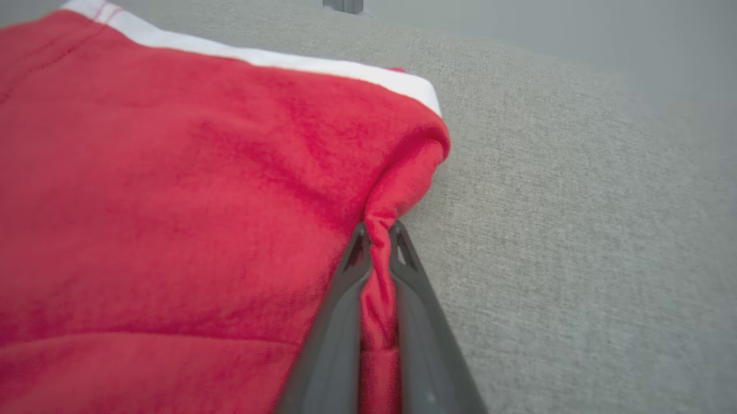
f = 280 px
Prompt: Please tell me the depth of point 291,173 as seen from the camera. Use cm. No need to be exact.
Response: Maybe 11 cm.

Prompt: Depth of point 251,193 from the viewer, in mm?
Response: Maybe 108 mm.

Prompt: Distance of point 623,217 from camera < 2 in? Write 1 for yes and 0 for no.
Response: 0

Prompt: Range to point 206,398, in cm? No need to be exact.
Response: Somewhere near 7 cm.

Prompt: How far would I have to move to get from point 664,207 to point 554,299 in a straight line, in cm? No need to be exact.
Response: Straight line: 9 cm.

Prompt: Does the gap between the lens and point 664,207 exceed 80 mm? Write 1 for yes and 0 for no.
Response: 1

